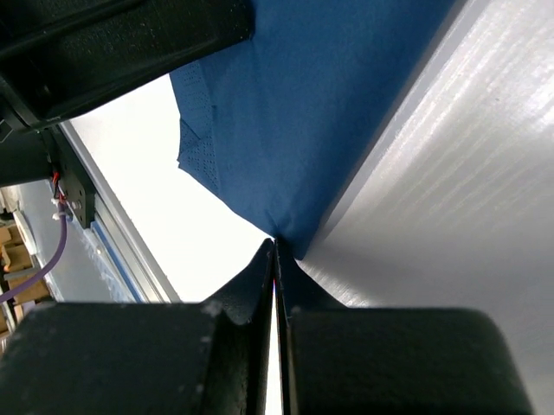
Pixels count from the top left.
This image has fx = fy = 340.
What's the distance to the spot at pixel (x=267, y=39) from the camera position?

Looks like 4.8 inches.

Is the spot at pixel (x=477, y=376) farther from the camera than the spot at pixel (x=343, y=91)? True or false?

False

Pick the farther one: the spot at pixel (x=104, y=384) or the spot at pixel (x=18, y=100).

My answer is the spot at pixel (x=18, y=100).

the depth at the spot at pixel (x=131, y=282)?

Roughly 12.9 inches from the viewpoint.

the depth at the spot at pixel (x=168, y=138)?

7.9 inches or so.

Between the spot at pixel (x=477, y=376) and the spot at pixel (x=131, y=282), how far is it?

Close to 13.5 inches.

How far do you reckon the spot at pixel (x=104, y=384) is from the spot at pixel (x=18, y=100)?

I'd say 4.4 inches.

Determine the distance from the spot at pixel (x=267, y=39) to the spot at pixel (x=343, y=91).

Roughly 1.4 inches.

